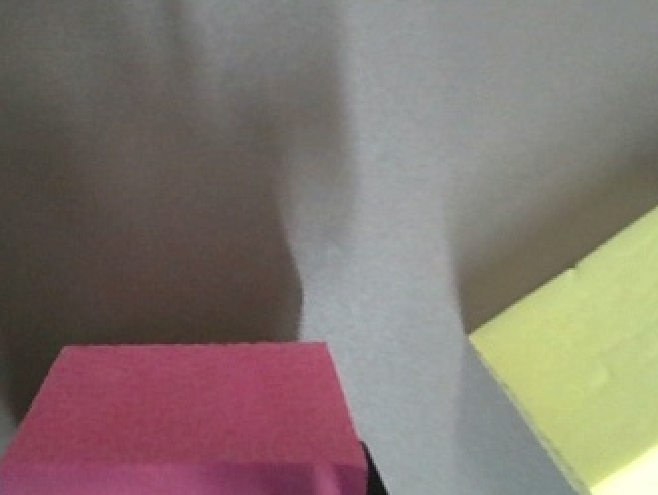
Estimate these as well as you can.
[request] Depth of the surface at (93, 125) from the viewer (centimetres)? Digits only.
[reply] 16.2
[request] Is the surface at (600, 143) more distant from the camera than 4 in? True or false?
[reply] true
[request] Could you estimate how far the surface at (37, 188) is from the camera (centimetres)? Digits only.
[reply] 16.5
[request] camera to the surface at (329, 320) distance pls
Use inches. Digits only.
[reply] 7.6
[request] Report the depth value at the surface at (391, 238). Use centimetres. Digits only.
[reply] 18.9
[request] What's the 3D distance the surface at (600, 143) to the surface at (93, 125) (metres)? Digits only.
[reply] 0.118
